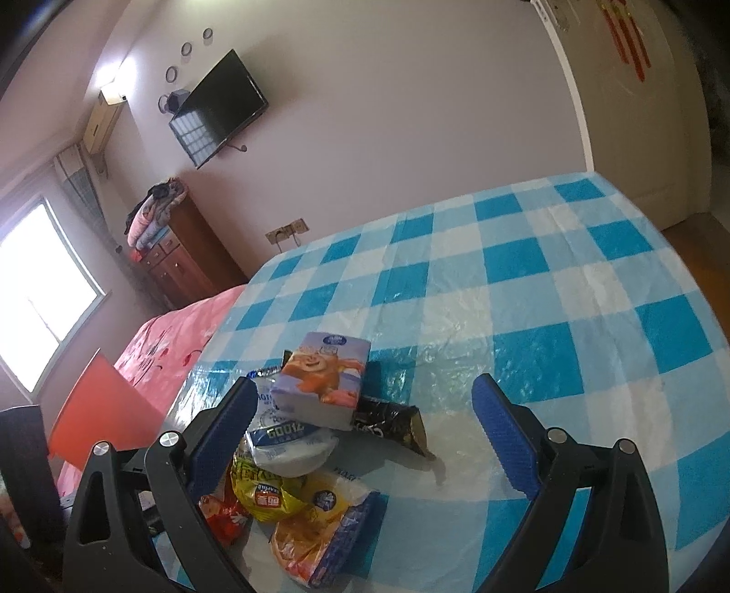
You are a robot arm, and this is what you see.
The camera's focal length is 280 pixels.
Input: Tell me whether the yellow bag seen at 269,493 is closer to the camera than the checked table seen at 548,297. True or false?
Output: True.
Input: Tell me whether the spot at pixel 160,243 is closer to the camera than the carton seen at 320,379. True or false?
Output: False.
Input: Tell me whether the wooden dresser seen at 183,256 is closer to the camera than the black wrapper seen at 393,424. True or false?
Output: False.
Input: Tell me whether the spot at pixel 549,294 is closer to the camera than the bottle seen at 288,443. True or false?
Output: False.
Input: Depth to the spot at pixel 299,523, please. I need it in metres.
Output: 0.128 metres.
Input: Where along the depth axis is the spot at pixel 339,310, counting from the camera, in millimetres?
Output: That's 293 millimetres.
